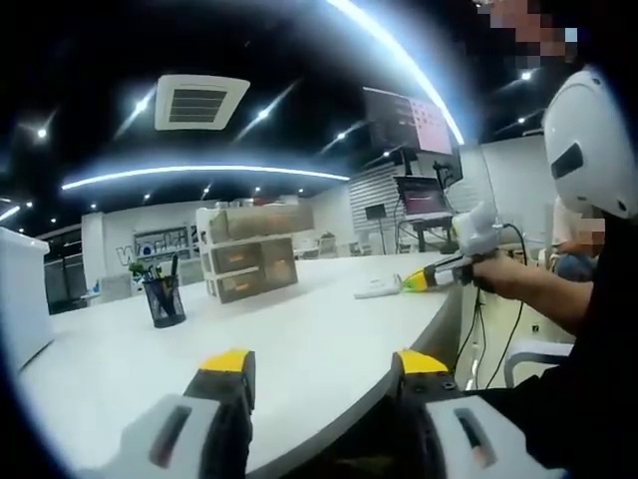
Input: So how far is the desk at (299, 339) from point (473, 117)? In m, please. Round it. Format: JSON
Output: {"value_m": 4.7}
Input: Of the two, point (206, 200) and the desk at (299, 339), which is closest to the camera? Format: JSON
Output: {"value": "desk at (299, 339)"}
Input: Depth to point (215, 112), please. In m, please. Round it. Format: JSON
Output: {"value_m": 1.7}
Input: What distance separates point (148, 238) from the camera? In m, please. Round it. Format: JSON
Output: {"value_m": 3.8}
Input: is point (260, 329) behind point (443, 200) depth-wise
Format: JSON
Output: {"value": false}
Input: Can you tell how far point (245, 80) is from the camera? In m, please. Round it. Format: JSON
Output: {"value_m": 1.4}
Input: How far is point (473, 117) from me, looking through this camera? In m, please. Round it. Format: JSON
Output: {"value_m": 2.6}
